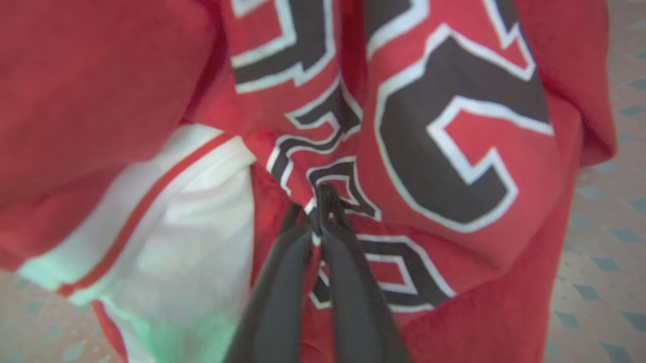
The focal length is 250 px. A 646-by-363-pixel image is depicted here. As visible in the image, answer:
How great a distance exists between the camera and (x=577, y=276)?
164mm

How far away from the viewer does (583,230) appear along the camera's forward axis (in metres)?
0.162

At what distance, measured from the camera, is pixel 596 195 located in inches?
6.30

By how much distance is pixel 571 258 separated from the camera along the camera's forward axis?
6.52 inches

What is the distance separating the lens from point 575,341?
16.3 cm

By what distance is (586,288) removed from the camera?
0.535 feet

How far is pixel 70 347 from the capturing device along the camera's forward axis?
0.093 meters
